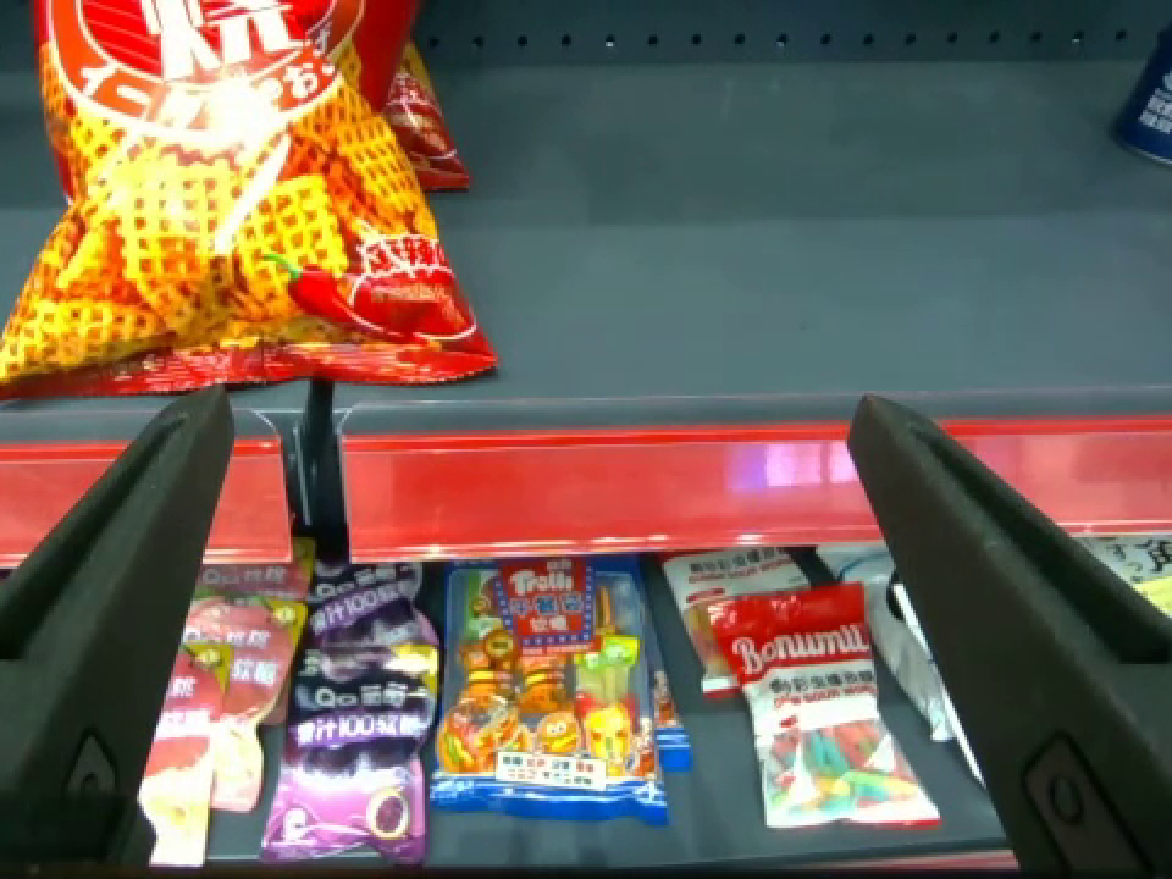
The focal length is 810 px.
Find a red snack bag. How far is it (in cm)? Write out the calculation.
Position in the image: (838, 777)
Edge pixels: (788, 593), (853, 821)
Apparent span = √((853 - 788)² + (821 - 593)²) = 237 px
Physical span ≈ 14.2 cm
Distance from the camera = focal length × physical span / apparent span = 810 × 14.2 / 237 = 48.5 cm
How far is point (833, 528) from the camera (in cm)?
22.9
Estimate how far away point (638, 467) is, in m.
0.217
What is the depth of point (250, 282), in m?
0.201
